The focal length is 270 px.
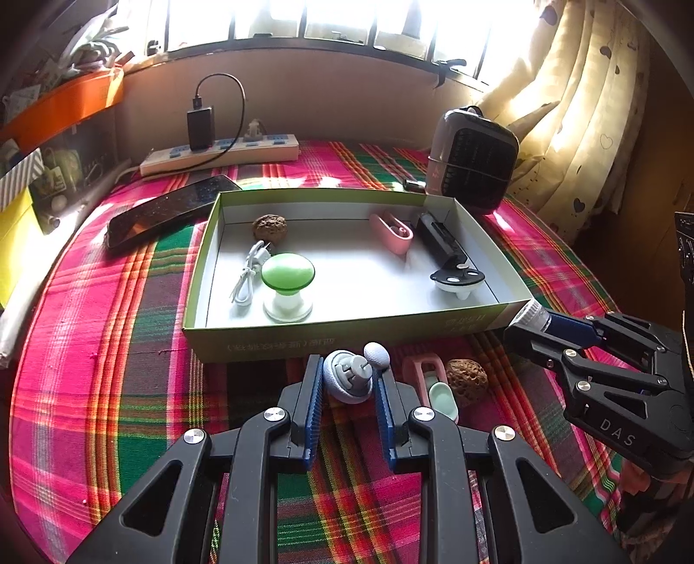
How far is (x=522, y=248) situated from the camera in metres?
0.30

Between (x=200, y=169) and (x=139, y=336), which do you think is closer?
(x=139, y=336)

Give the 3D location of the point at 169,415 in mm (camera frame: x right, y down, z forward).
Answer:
(-100, 68, 115)

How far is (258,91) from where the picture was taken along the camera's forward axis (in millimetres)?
385

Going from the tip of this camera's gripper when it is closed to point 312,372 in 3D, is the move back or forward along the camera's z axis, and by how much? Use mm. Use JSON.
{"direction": "back", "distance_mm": 26}

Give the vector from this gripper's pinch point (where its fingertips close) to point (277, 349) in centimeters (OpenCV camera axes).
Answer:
(-3.7, -0.5, 0.9)

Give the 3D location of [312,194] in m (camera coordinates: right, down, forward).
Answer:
(-0.030, -0.090, 0.227)

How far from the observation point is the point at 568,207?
631mm

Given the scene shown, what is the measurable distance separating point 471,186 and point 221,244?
0.960 feet

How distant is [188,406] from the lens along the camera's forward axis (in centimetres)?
12.2

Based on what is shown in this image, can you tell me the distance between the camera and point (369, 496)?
106 millimetres

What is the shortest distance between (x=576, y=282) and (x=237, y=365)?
0.42 meters

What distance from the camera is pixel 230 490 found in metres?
0.05

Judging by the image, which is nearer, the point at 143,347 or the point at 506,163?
the point at 143,347

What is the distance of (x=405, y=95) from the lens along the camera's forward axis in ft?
1.46

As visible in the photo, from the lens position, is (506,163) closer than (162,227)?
No

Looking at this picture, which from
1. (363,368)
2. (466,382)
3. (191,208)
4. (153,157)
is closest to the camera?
(363,368)

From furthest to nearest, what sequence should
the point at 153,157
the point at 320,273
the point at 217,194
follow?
the point at 153,157 → the point at 217,194 → the point at 320,273

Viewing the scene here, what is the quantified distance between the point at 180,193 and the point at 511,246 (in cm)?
40.8

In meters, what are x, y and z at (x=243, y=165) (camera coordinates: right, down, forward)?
(-0.150, -0.186, 0.335)

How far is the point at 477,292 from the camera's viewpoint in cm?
21.6

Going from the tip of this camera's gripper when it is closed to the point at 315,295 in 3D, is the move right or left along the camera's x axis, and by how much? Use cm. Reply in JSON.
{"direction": "left", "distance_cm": 2.1}

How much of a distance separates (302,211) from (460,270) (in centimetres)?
15.0

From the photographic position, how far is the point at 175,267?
0.617 feet

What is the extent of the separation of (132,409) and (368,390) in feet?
0.46

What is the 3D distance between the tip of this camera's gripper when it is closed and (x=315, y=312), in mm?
57

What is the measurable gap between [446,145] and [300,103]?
33.1cm
